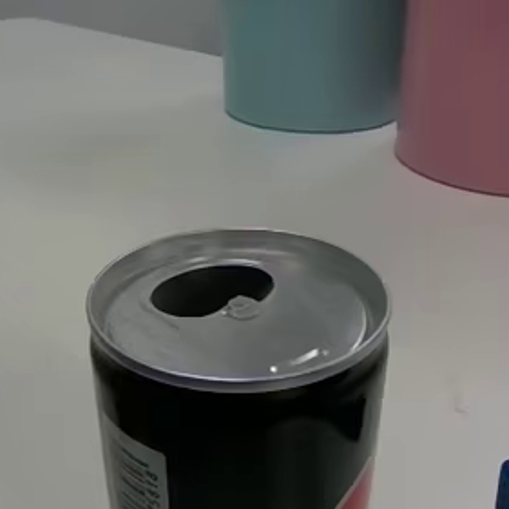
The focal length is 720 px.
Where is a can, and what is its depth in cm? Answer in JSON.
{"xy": [238, 417], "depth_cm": 10.4}
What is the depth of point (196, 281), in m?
0.133
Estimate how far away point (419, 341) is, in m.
0.295
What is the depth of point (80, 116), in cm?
59.3
